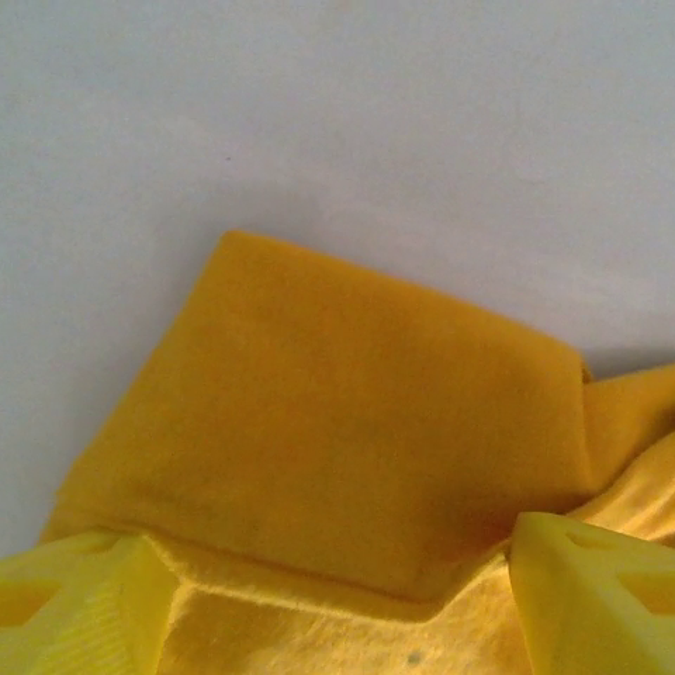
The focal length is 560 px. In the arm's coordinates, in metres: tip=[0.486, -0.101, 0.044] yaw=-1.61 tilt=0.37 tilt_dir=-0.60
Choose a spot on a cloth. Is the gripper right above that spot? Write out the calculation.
Cloth: at (333, 439)
Where the gripper would land: (340, 539)
Offset right in the picture ≈ 0.000 m
Offset up in the picture ≈ 0.016 m
Picture right, in the arm's axes = (cos(yaw), sin(yaw)) = (cos(-1.61), sin(-1.61)) = (-0.039, -0.999)
Picture up, in the arm's axes = (-sin(yaw), cos(yaw)) = (0.999, -0.039)
Move = offset right × picture right + offset up × picture up = 0.000 × (-0.039, -0.999) + 0.016 × (0.999, -0.039) = (0.016, -0.001) m
Goal = tip + move = (0.486, -0.101) + (0.016, -0.001) = (0.502, -0.102) m
Length of the move = √(0.016² + (-0.001)²) = 0.016 m
Lined up (within 0.02 m)? 0.016 < 0.02, so yes
